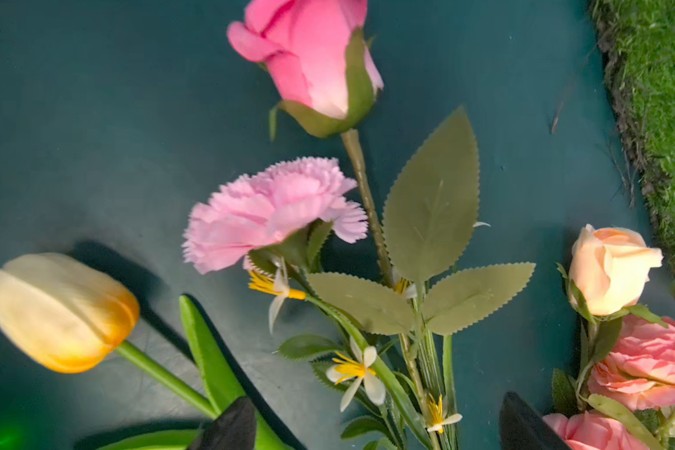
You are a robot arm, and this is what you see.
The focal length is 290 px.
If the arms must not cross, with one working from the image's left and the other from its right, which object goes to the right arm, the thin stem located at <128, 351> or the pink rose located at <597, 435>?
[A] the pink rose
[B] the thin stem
A
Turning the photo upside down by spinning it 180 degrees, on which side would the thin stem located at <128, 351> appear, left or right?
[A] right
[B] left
A
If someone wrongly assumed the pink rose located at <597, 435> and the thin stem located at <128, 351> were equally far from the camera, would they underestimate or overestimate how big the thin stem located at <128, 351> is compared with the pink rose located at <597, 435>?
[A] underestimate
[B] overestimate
B
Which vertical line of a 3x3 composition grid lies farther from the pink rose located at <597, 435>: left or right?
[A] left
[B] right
A
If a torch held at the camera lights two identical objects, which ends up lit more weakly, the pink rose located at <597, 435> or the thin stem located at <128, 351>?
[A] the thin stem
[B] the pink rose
B
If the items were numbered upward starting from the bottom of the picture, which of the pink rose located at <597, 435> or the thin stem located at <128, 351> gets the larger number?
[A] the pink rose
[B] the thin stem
B
